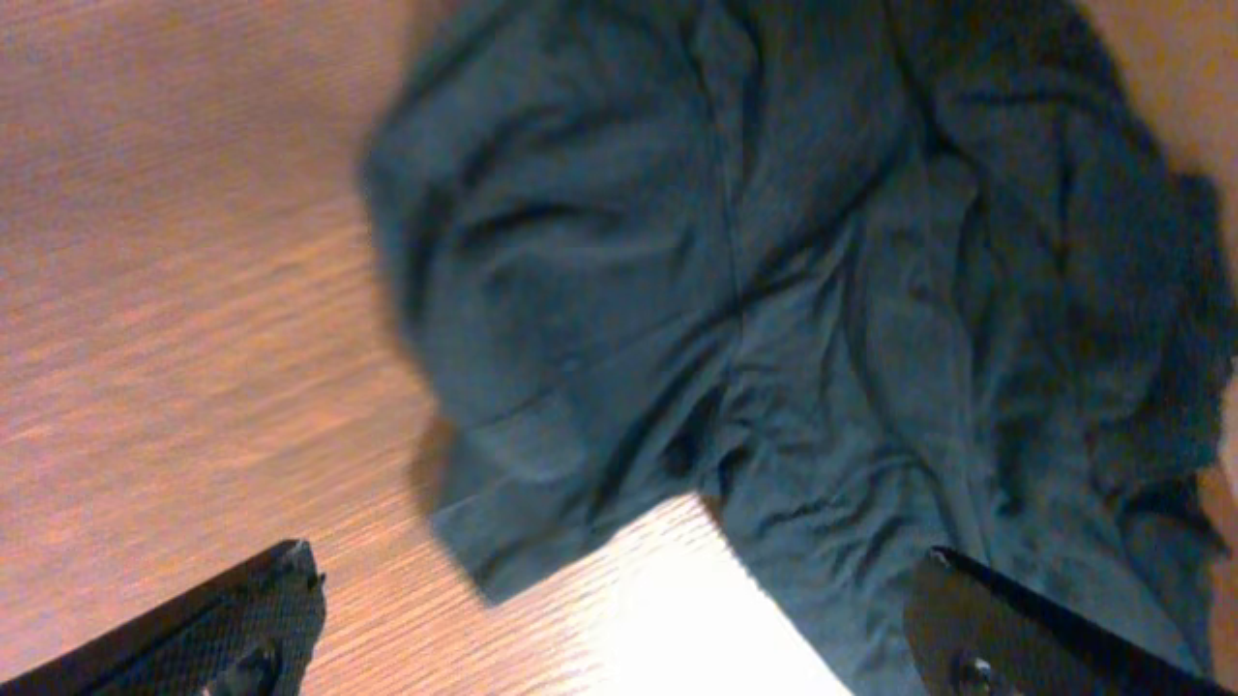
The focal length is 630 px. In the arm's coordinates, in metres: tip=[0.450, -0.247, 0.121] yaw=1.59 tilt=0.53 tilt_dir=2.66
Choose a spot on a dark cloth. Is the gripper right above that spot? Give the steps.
Dark cloth: at (801, 254)
Going straight down, the gripper lands at: (519, 464)
Offset right in the picture ≈ 0.112 m
Offset up in the picture ≈ 0.077 m
Picture right, in the arm's axes = (cos(yaw), sin(yaw)) = (cos(1.59), sin(1.59)) = (-0.019, 1.000)
Picture up, in the arm's axes = (-sin(yaw), cos(yaw)) = (-1.000, -0.019)
Move = offset right × picture right + offset up × picture up = 0.112 × (-0.019, 1.000) + 0.077 × (-1.000, -0.019) = (-0.079, 0.111) m
Target = tip + move = (0.450, -0.247) + (-0.079, 0.111) = (0.371, -0.136) m
Length of the move = √((-0.079)² + 0.111²) = 0.136 m
Lined up (within 0.02 m)? 0.136 ≥ 0.02, so no
